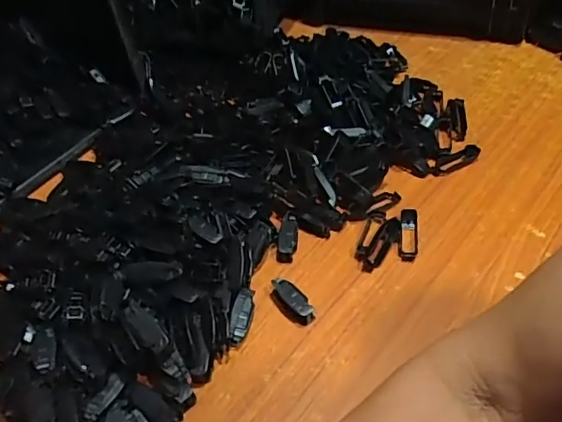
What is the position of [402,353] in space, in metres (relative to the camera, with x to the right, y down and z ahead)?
(0.098, 0.114, 0.410)

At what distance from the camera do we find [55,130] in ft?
2.114

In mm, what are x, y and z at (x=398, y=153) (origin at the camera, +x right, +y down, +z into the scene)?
(127, -62, 550)

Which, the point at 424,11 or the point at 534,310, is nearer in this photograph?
the point at 534,310

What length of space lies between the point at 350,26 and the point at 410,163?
30.7cm

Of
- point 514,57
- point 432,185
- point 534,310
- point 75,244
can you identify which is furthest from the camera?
point 514,57

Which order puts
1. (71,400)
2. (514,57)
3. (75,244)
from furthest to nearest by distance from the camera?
1. (514,57)
2. (75,244)
3. (71,400)

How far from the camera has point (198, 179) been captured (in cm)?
51.2

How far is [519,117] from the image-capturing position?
588 millimetres

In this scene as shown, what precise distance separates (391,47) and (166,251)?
0.448 m

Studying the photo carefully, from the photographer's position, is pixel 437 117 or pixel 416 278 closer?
pixel 416 278

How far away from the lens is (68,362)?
1.328 ft

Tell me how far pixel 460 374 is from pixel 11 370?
1.119 ft

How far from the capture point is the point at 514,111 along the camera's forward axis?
59.6cm

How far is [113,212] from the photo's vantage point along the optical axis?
19.49 inches

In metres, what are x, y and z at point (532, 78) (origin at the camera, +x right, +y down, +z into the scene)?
(0.318, -0.168, 0.636)

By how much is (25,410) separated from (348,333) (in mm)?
247

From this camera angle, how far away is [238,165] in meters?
0.564

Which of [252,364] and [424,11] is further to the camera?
[424,11]

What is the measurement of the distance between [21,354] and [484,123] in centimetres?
51.9

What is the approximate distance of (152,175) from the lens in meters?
0.516

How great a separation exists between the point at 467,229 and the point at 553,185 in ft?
0.372

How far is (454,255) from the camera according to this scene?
46.6cm
